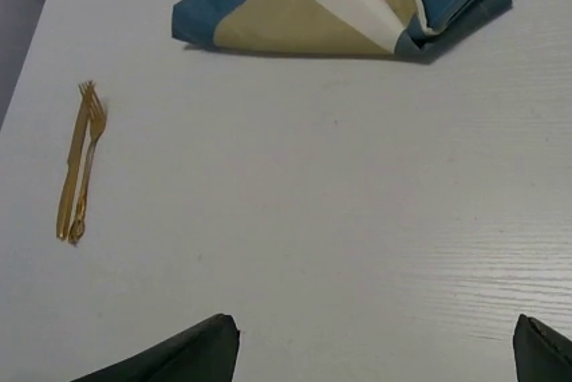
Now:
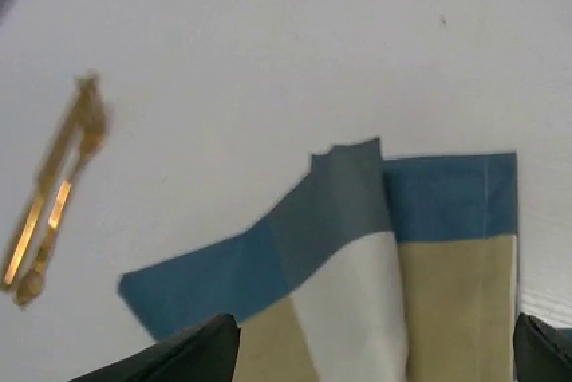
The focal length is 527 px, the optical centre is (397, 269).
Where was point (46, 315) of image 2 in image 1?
[90, 243]
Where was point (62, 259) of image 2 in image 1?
[94, 206]
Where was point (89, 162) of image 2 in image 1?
[98, 140]
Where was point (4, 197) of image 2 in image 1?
[50, 181]
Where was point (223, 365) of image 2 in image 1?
on the gripper
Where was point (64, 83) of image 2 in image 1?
[74, 96]
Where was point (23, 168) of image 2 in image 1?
[58, 159]
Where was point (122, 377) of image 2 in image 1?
on the gripper
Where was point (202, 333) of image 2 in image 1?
on the gripper
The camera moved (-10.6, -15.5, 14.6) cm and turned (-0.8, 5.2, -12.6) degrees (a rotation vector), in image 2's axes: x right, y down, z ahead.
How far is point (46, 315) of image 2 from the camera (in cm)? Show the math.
Match in image 1: (90, 243)
Lens distortion: small
Corrected for the turn = (90, 243) rotated by (0.8, -5.2, 12.6) degrees = (37, 158)
Shift in y = 158 - 315 = -157 px
Pixels from centre = 158 - 269 = -111 px
Depth = (focal length × move down - pixels from centre × move ahead) / shift = (527 × (-15.5) - (-111) × 14.6) / (-157) = (-8168.5 - (-1620.6)) / (-157) = -6547.9 / (-157) = 41.7 cm
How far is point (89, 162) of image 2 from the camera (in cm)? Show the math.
Match in image 1: (98, 140)
Lens distortion: small
Corrected for the turn = (98, 140) rotated by (0.8, -5.2, 12.6) degrees = (69, 53)
Shift in y = 53 - 162 = -109 px
Pixels from centre = 53 - 269 = -216 px
Depth = (focal length × move down - pixels from centre × move ahead) / shift = (527 × (-15.5) - (-216) × 14.6) / (-109) = (-8168.5 - (-3153.6)) / (-109) = -5014.9 / (-109) = 46.0 cm
